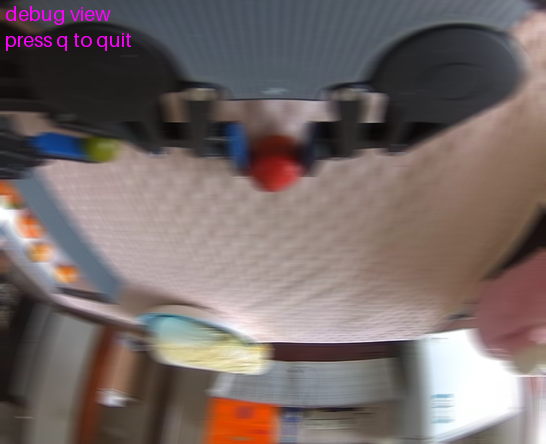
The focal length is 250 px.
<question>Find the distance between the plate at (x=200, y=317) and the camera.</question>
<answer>33.2 centimeters</answer>
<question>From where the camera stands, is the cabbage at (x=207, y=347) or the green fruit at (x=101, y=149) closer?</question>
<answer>The green fruit</answer>
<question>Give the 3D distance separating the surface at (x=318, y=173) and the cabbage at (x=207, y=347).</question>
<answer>32.0 centimeters</answer>
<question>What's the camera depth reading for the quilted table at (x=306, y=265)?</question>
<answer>26.1 centimeters</answer>
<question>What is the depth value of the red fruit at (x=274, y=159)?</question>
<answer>13.4 centimeters</answer>
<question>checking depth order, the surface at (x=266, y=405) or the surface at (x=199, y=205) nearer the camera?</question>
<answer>The surface at (x=199, y=205)</answer>
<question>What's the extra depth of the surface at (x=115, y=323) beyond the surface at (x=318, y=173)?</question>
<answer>201.4 centimeters</answer>
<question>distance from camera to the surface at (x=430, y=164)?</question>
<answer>15.7 centimeters</answer>
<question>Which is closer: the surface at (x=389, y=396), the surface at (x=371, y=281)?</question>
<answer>The surface at (x=371, y=281)</answer>
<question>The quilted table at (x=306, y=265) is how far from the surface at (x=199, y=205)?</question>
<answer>12.4 centimeters</answer>
